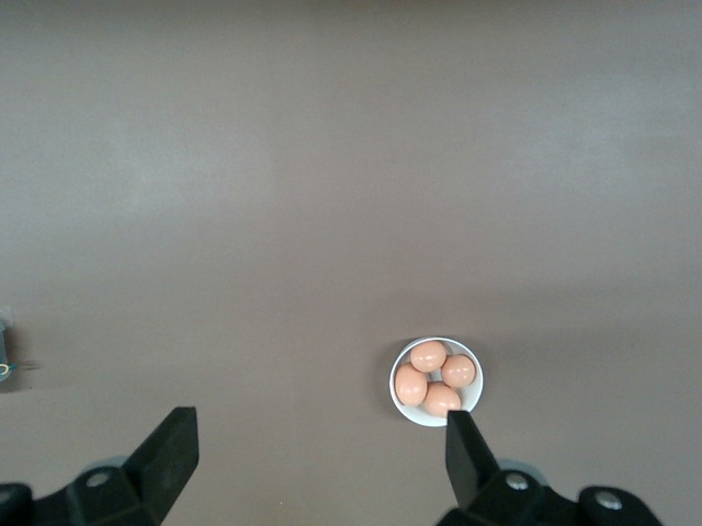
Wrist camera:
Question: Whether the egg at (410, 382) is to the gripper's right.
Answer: yes

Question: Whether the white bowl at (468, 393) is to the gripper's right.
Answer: yes

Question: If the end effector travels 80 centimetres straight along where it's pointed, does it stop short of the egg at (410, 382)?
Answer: no

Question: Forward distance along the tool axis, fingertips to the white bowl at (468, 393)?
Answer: approx. 36.5 centimetres

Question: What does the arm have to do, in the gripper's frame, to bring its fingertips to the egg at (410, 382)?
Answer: 8.6 centimetres right, 13.2 centimetres down, 35.9 centimetres forward

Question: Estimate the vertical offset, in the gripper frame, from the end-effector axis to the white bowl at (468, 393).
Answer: 15.0 centimetres down

